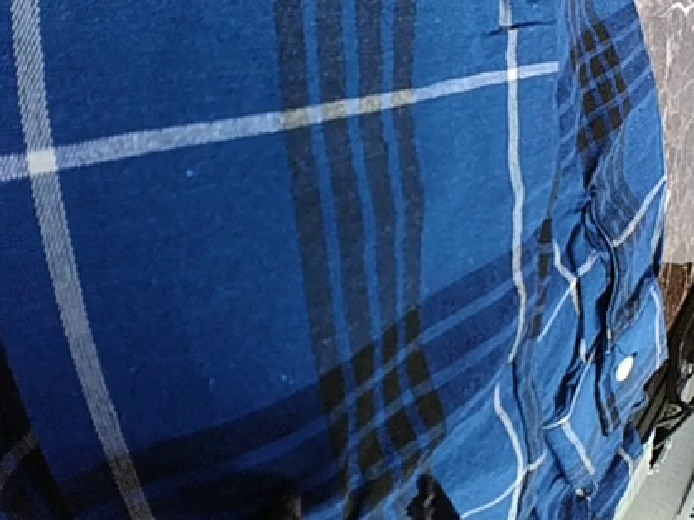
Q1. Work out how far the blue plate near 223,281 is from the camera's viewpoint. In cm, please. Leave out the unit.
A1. blue plate not visible

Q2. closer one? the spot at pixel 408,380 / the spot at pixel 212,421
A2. spot at pixel 212,421

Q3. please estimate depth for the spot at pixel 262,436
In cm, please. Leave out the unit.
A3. 9.2

